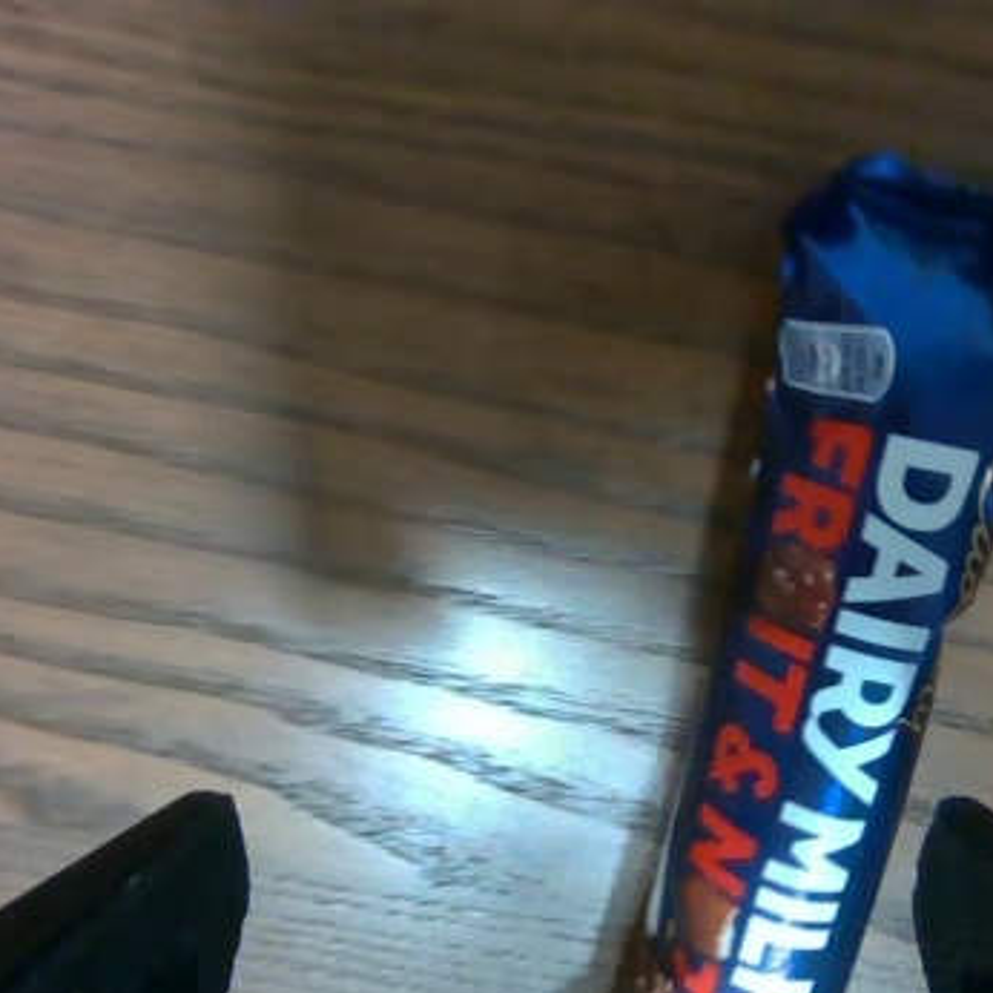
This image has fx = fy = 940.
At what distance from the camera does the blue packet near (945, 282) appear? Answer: The camera is 91 millimetres from the blue packet near (945, 282).
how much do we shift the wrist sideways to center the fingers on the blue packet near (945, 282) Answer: 37 millimetres right.
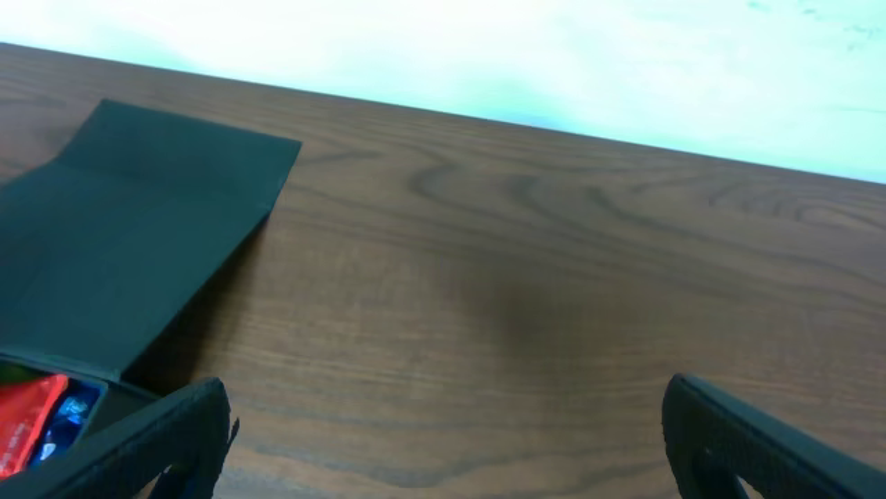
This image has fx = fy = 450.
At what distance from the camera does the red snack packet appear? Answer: The camera is 263 millimetres from the red snack packet.
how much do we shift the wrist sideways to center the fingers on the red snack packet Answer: 242 millimetres left.
